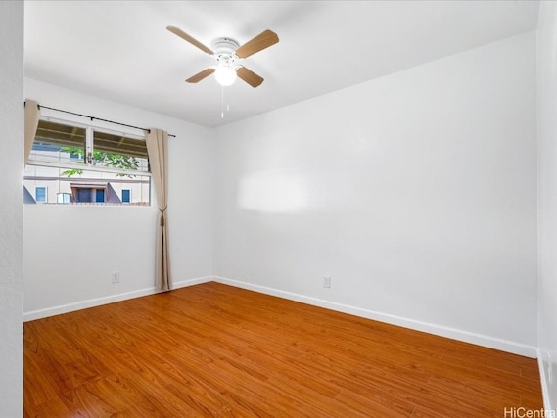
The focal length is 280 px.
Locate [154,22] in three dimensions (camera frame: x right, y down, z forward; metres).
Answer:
(-0.94, -1.41, 2.09)

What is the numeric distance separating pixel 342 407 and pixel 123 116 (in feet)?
13.1

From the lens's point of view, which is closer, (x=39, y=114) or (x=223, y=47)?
(x=223, y=47)

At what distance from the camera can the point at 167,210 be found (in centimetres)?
410

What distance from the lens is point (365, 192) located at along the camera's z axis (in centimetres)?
311

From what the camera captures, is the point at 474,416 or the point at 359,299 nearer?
the point at 474,416

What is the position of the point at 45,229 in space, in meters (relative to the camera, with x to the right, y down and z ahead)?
(-2.58, 0.23, 3.02)

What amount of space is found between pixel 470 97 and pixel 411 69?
2.04 feet

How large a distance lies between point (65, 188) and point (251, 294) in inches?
106

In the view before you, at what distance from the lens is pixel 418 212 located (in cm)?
277

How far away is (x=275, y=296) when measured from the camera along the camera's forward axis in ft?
12.8

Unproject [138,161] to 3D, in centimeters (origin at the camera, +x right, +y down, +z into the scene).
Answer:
(-199, -68, 390)

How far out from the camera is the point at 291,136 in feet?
12.4

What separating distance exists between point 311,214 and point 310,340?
1509 millimetres

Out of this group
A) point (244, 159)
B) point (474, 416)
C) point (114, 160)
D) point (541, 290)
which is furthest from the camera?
point (244, 159)

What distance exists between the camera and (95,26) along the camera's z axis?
6.96 ft

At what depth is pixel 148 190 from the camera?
3.99 metres

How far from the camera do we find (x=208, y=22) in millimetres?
2101

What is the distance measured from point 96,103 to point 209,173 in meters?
1.86

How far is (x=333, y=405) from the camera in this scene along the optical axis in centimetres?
168

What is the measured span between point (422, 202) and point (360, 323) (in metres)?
1.39

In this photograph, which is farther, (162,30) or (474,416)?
(162,30)

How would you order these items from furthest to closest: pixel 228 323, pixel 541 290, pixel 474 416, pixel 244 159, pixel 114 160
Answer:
pixel 244 159, pixel 114 160, pixel 228 323, pixel 541 290, pixel 474 416
